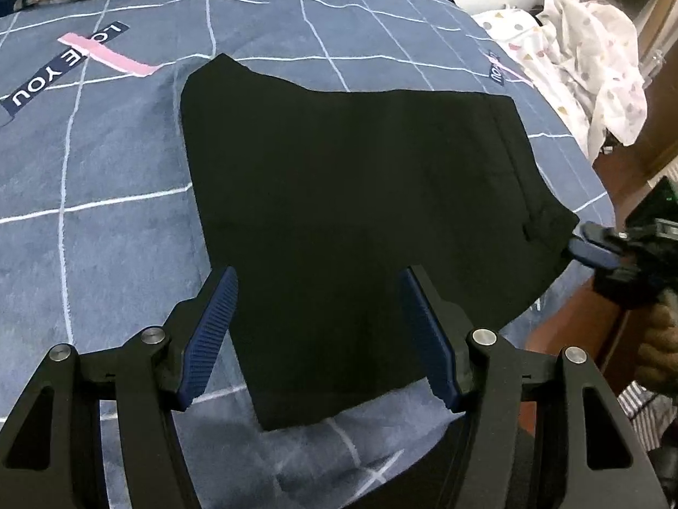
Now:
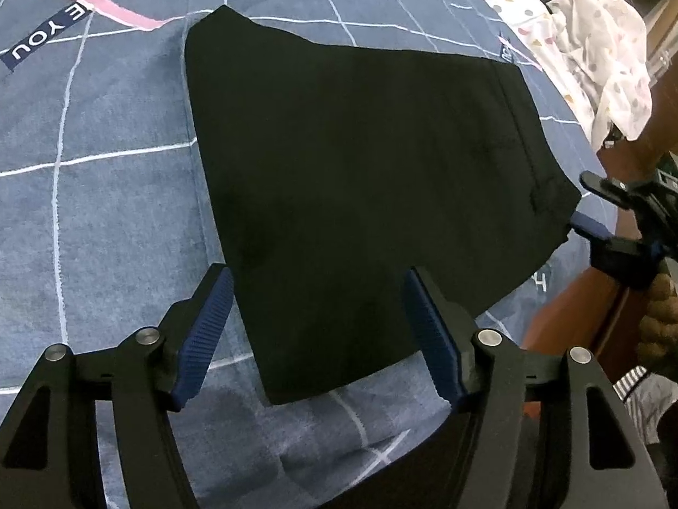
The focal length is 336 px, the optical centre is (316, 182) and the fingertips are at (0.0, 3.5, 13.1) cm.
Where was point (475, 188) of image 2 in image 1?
[464, 217]
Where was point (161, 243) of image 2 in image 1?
[160, 284]
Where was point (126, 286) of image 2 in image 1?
[129, 323]
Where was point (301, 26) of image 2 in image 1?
[289, 65]
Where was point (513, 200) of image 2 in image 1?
[508, 230]
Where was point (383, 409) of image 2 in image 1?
[375, 431]
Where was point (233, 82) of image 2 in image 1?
[223, 128]
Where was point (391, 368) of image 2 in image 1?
[383, 396]
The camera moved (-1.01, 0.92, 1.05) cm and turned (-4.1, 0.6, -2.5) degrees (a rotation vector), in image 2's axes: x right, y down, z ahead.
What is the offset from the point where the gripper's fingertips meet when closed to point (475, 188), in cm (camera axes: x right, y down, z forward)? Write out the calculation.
In image 1: (464, 217)
Lens distortion: too large to triangulate
Estimated depth ≈ 22.4 cm
Right of the camera ≈ 11.5 cm
Down from the camera ≈ 0.4 cm
From the fingertips = (right, down, depth) − fingertips = (11.5, 0.4, 22.4) − (0.0, 3.5, 13.1) = (11.5, -3.1, 9.3) cm
If I closed now, would that point be between the fingertips? no
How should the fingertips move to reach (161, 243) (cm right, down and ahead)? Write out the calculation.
In image 1: (160, 284)
Lens distortion: too large to triangulate
Estimated depth ≈ 15.8 cm
Right of the camera ≈ -8.0 cm
Down from the camera ≈ 3.1 cm
From the fingertips = (right, down, depth) − fingertips = (-8.0, 3.1, 15.8) − (0.0, 3.5, 13.1) = (-8.0, -0.4, 2.7) cm
If I closed now, would that point be between the fingertips? no
